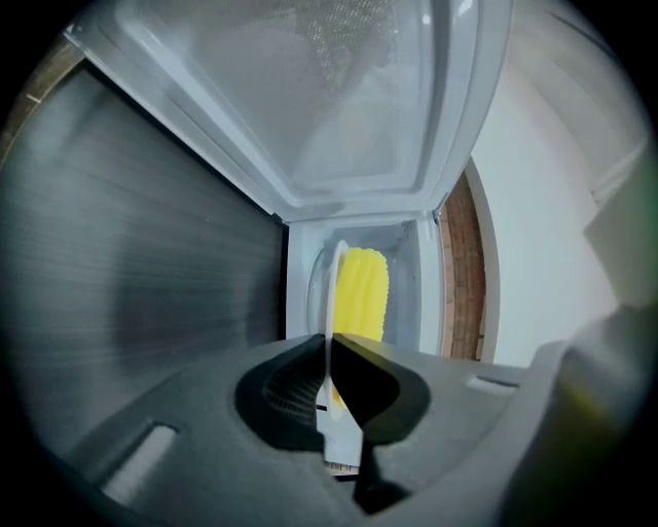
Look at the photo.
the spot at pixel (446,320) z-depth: 0.562m.
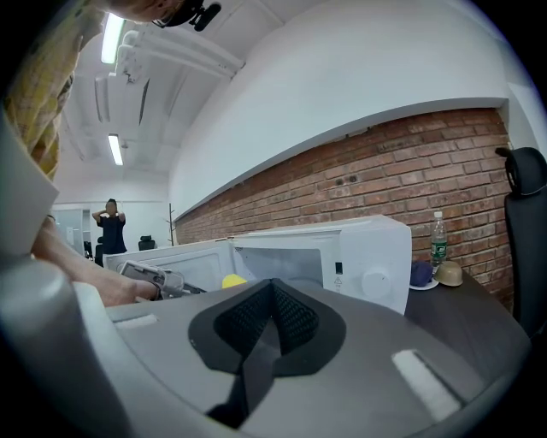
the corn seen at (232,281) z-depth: 0.272m.
